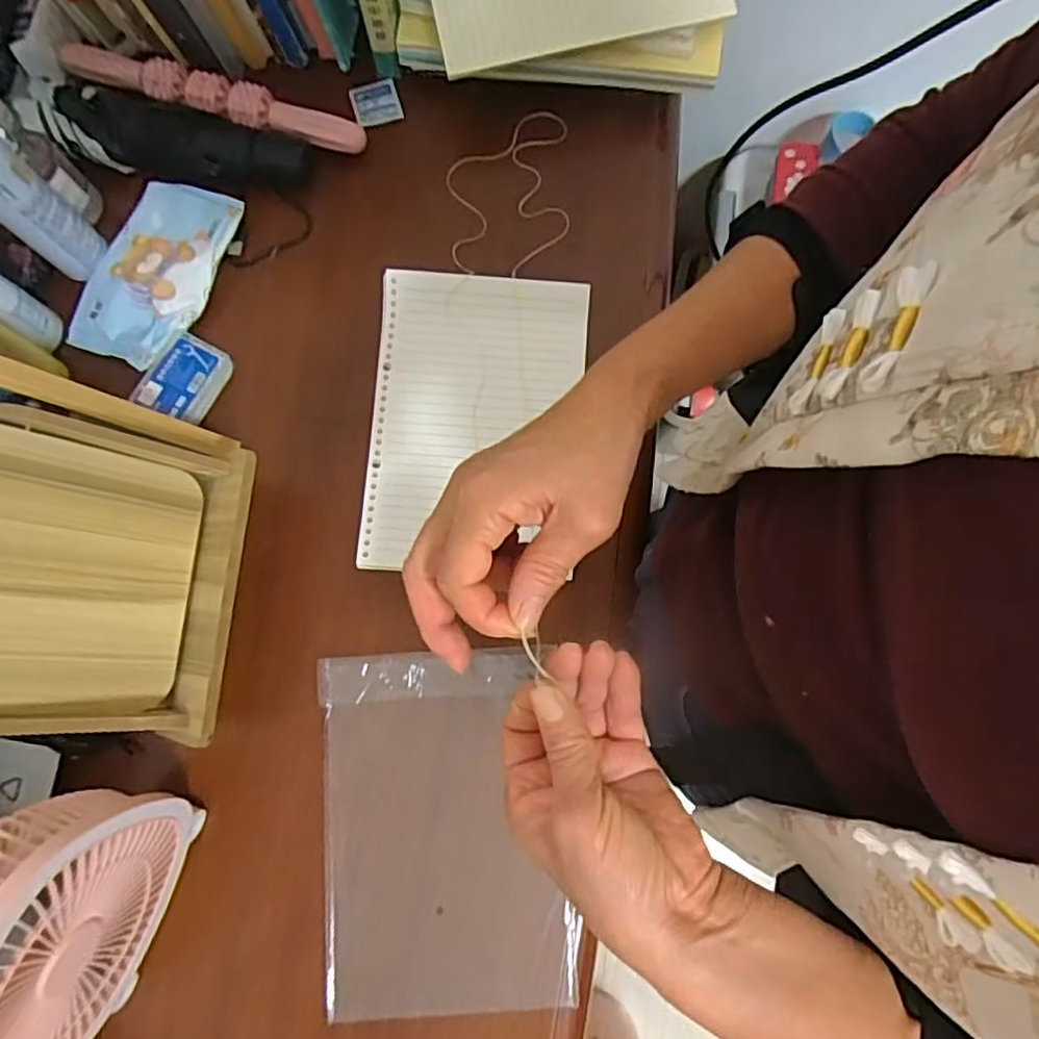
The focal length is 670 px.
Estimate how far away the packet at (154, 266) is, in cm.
58.2
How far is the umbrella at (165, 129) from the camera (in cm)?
59.0
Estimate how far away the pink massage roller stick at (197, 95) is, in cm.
60.2
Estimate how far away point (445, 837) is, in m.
0.510
